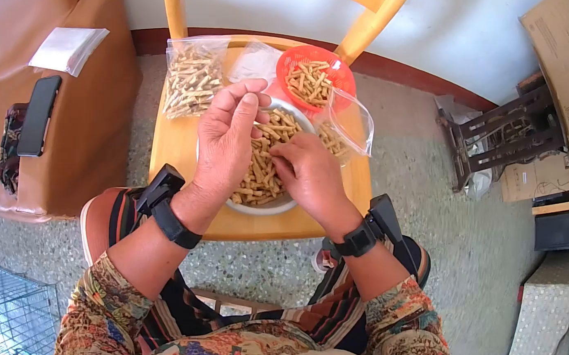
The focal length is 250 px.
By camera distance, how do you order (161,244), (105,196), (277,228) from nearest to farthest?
(161,244) < (105,196) < (277,228)

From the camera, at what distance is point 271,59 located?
507mm

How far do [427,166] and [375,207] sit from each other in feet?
3.130

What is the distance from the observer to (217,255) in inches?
30.85

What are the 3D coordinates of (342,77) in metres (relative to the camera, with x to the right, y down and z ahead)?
(0.126, -0.213, 0.499)

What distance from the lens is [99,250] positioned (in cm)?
25.6

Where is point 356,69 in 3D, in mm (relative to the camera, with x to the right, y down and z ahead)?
(338, -500, 1062)

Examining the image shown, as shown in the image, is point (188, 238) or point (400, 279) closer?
point (188, 238)

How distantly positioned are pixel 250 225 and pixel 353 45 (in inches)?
17.11

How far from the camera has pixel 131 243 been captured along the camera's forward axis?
9.36 inches

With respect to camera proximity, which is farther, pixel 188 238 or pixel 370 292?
pixel 370 292

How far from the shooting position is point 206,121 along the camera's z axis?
0.835 ft

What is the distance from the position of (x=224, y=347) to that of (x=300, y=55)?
53.4 centimetres

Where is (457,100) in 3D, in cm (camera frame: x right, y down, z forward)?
(103.1, -45.0, 118.1)

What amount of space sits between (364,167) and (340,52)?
0.918ft

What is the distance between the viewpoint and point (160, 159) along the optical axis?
0.396 metres

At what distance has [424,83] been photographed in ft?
3.491

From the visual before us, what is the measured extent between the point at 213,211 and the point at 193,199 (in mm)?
27

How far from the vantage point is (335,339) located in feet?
1.206

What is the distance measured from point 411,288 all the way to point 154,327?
382 mm

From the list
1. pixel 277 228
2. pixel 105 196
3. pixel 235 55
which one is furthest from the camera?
pixel 235 55

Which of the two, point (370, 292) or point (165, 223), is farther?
point (370, 292)

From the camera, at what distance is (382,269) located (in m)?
0.312
